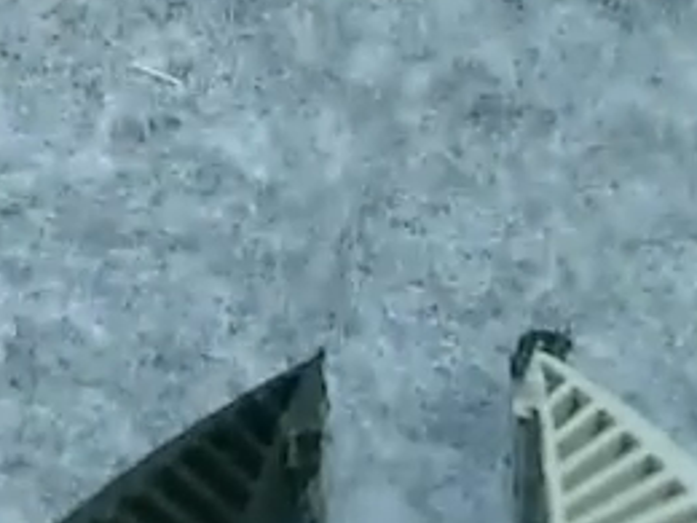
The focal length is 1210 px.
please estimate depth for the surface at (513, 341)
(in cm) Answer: 13.0 cm
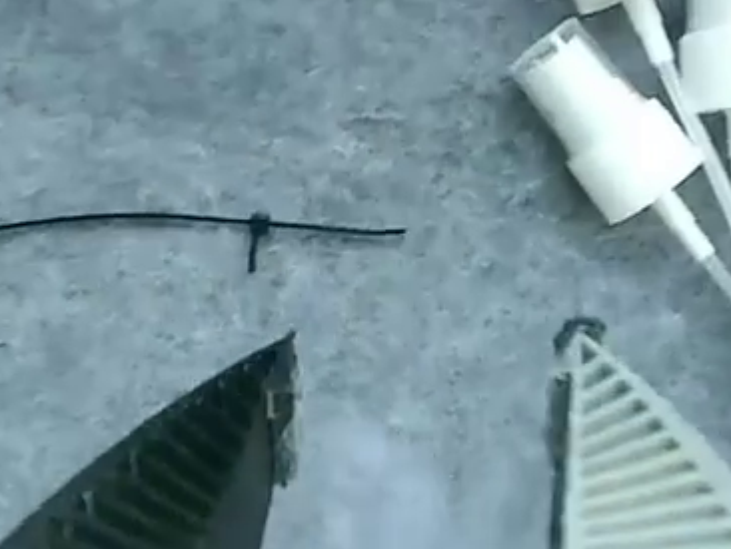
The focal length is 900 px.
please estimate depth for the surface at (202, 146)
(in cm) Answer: 20.9 cm
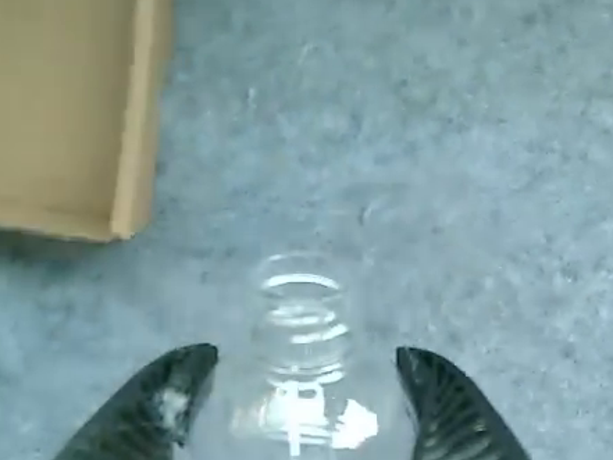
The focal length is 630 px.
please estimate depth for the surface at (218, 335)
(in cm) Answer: 26.0 cm
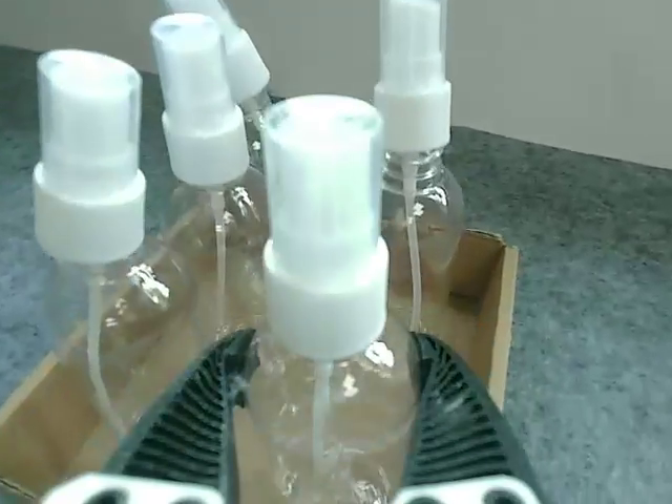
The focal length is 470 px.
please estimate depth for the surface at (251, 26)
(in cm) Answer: 36.3 cm
